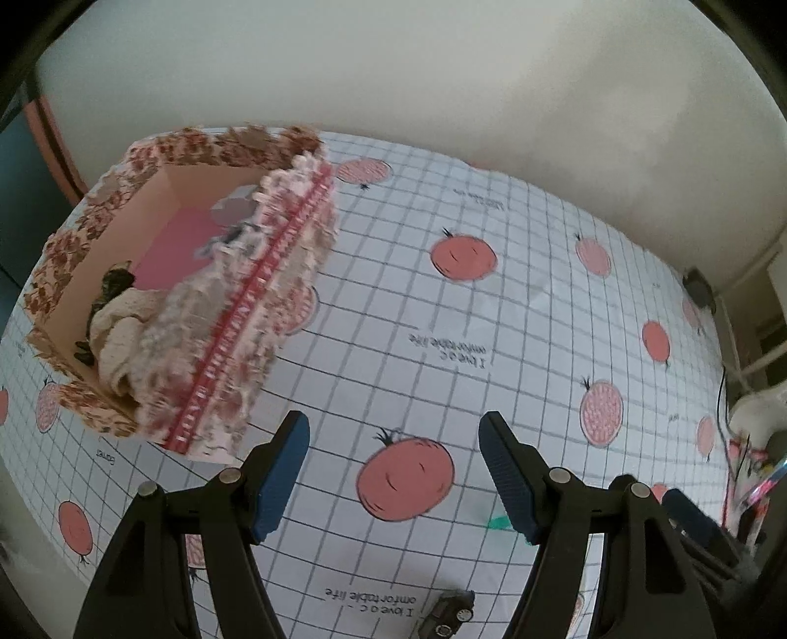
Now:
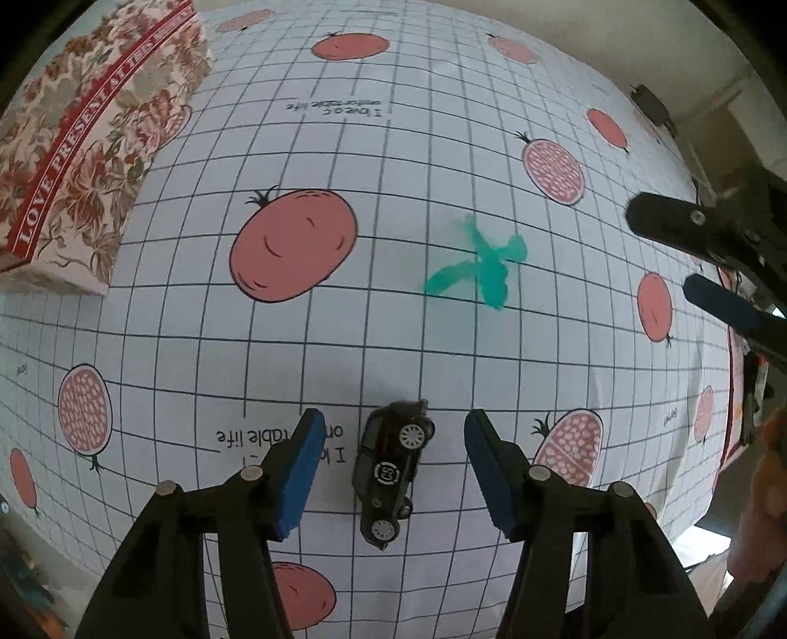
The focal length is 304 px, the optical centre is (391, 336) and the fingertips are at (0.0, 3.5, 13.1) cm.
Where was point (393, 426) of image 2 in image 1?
[452, 605]
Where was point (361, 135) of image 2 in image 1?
[468, 390]
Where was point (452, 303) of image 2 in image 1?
[503, 532]
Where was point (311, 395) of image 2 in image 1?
[400, 579]
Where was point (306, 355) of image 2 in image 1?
[404, 557]
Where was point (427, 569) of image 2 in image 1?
out of view
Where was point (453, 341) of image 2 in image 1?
[497, 556]
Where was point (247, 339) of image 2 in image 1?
[364, 541]
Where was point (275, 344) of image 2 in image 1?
[383, 547]
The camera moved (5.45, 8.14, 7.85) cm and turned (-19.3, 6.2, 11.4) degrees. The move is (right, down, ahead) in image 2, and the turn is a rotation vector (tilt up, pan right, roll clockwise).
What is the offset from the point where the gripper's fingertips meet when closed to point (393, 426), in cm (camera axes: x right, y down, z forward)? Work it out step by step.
Same point in image 1: (452, 605)
Lens distortion: too large to triangulate
Estimated depth ≈ 12.9 cm
Right of the camera ≈ 0.1 cm
Down from the camera ≈ 4.0 cm
From the fingertips = (right, down, depth) - fingertips = (0.1, 4.0, 12.9) - (0.0, 3.5, 13.1) = (0.1, 0.5, -0.2) cm
If I closed now, would that point be between the fingertips? yes
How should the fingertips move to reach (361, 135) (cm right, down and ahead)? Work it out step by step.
Same point in image 1: (468, 390)
Lens distortion: too large to triangulate
Estimated depth ≈ 16.4 cm
Right of the camera ≈ -1.9 cm
Down from the camera ≈ -13.0 cm
From the fingertips = (right, down, depth) - fingertips = (-1.9, -13.0, 16.4) - (0.0, 3.5, 13.1) = (-1.9, -16.5, 3.3) cm
If I closed now, would that point be between the fingertips? no
